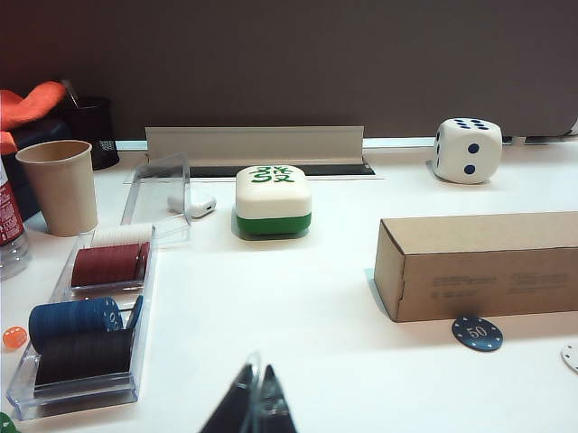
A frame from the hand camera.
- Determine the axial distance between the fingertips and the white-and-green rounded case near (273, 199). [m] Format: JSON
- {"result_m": 0.33}
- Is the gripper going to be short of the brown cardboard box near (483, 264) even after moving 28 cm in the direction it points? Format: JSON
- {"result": false}
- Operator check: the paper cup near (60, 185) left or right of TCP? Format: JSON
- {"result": "left"}
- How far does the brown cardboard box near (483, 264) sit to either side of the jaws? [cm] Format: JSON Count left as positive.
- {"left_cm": -16}
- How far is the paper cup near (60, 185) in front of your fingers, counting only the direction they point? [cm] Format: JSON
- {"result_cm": 33}
